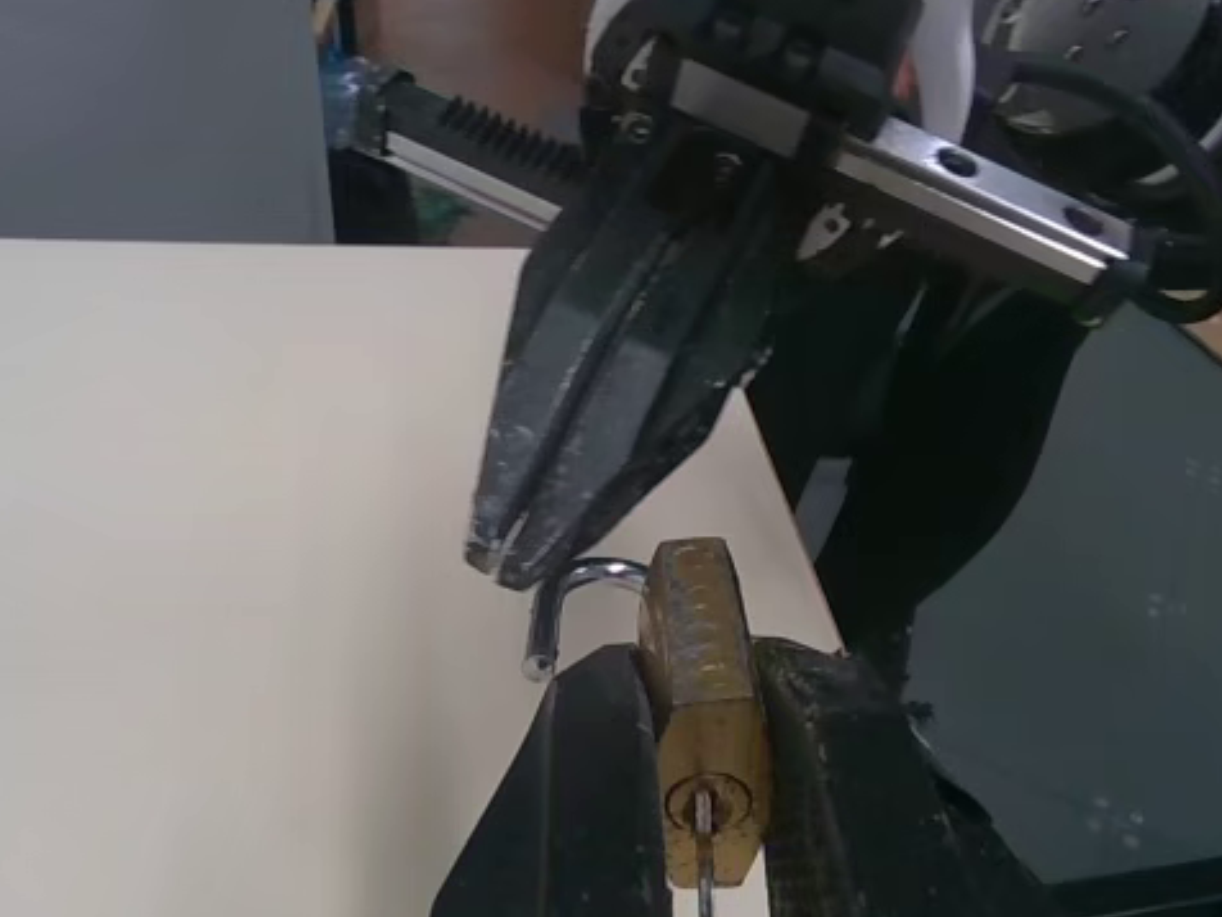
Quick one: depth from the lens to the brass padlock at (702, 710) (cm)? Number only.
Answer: 8.5
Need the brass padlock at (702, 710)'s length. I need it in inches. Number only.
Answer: 1.3
